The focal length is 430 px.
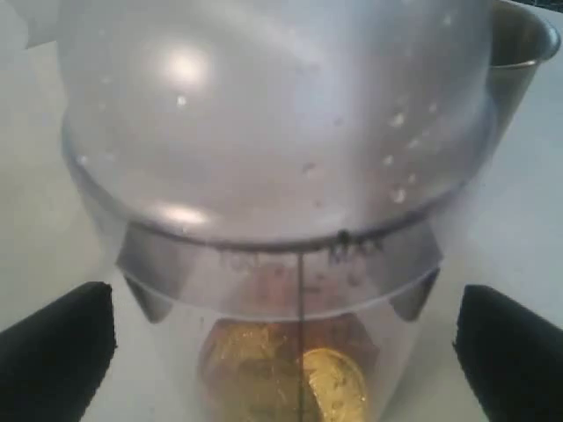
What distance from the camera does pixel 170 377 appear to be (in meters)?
0.200

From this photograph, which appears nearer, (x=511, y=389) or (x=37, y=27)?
(x=511, y=389)

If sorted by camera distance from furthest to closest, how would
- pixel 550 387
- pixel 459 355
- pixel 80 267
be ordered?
1. pixel 80 267
2. pixel 459 355
3. pixel 550 387

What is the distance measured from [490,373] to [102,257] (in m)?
0.219

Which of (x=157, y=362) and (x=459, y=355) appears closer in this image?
(x=459, y=355)

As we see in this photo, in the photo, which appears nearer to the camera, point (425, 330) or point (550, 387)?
point (550, 387)

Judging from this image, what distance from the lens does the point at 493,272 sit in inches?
10.05

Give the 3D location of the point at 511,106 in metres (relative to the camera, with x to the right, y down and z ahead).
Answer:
(0.098, -0.036, 0.186)

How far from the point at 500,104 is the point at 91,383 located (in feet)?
0.583

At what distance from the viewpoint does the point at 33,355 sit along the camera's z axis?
0.274 feet

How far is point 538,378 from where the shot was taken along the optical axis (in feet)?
0.283

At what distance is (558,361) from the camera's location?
0.265ft

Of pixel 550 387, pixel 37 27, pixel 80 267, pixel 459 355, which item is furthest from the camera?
pixel 37 27

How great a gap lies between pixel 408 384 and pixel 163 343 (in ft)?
0.385

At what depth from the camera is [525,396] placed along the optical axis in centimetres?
9.1

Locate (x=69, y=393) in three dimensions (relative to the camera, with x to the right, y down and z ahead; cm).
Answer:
(-4.6, 4.5, 9.7)

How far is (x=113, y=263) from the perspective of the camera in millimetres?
254

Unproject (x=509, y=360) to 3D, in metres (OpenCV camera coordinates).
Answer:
(0.050, 0.037, 0.096)

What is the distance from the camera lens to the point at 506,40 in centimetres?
21.8

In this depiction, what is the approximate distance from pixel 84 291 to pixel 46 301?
14.9 cm

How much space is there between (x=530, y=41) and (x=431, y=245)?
4.68 inches

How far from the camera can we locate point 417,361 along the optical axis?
0.681ft

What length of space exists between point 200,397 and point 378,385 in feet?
0.262
